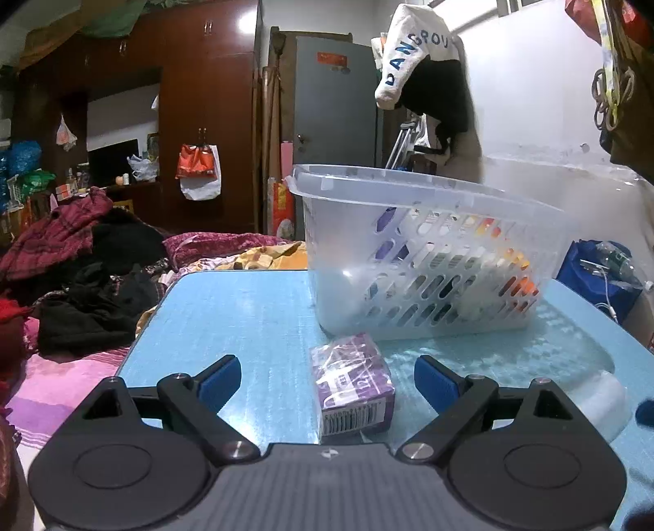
What depth would a depth sensor at the camera report for the spot at 299,150 (m)? No need to be exact.
=> Approx. 2.44 m.
Which is more close to camera, the spot at 110,259 or the spot at 420,300?
=> The spot at 420,300.
Compared to the spot at 418,285, how much farther from the lens is the spot at 272,138 (m)? No need to be exact.
=> Approx. 2.15 m.
So is the spot at 454,174 further from the camera than 2.3 m, would you say? Return a boolean.
=> False
